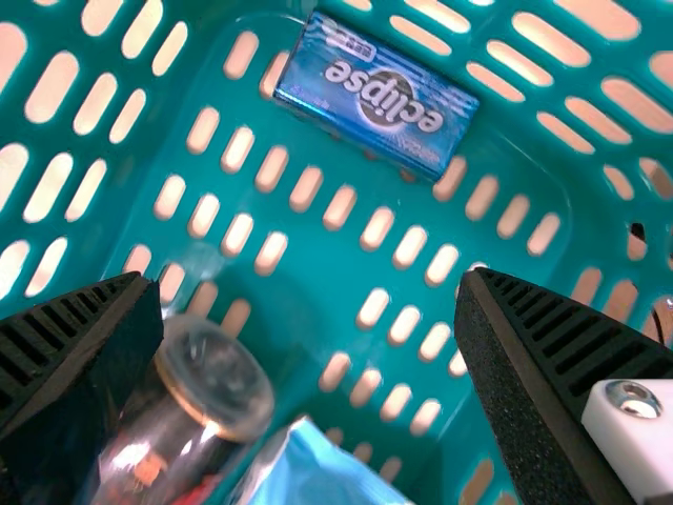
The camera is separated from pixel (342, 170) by 189 millimeters.
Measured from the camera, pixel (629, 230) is 165 millimeters away.
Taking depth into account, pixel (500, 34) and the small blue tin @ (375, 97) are 50 millimeters apart.
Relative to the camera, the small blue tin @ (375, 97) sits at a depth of 163 millimeters.
